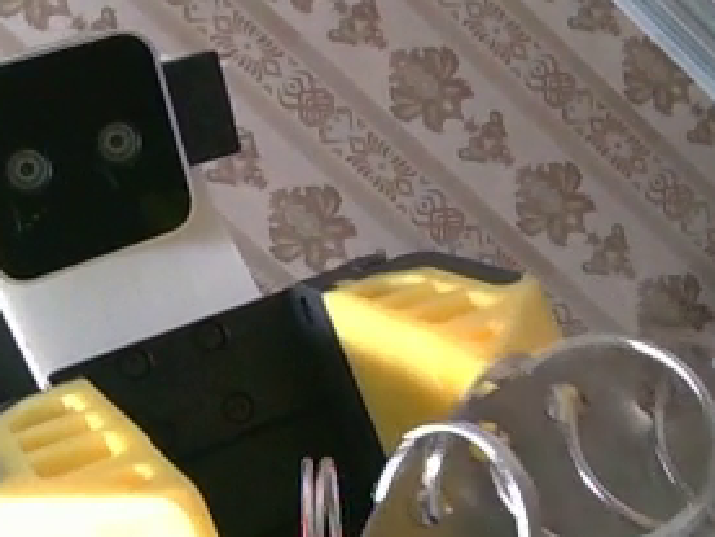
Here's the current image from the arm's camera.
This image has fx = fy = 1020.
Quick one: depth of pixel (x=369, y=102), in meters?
around 0.771 m
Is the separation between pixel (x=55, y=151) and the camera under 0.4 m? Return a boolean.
true
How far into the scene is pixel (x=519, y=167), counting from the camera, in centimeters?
around 80.2 cm
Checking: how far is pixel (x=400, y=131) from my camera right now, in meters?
around 0.777 m
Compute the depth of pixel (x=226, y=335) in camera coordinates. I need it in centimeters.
around 19.7 cm
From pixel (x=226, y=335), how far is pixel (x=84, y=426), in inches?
around 1.9 in
